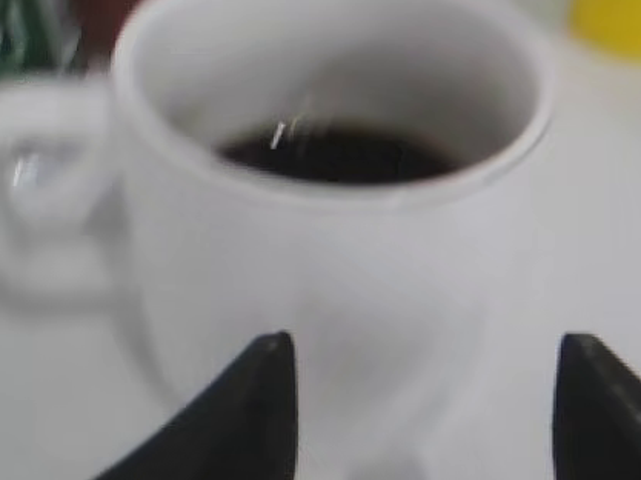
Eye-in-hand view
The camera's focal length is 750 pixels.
Operator here: in the gripper camera, should I jog up or down to aim at the little dark coffee? up
Given the gripper's current pointing direction, how far ahead of the fingertips is the white handle (cm)? Round it. Write numbers in words. five centimetres
Left or right: where is the little dark coffee relative to the jaws? left
Relative to the hand, does the white handle fall on the left or right? left
If we only count the gripper's forward direction, how far is the little dark coffee from the fingertips (cm)? Round it. Write numbers in words. eight centimetres
